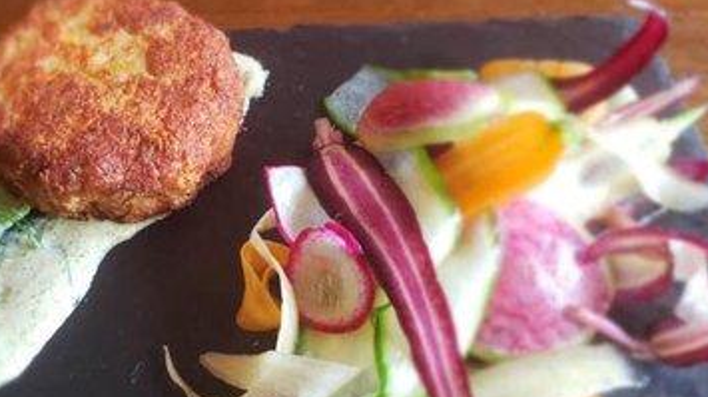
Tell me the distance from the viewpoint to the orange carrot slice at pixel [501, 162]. 41.1 centimeters
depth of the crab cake 45.0 centimeters
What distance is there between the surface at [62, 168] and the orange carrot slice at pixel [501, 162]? 11.4 centimeters
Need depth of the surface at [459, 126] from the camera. 42.0 centimeters
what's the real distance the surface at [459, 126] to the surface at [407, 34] 8.5 centimeters
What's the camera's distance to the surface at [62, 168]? 44.3 centimeters
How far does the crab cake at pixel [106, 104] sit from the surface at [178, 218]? 3.7 centimeters
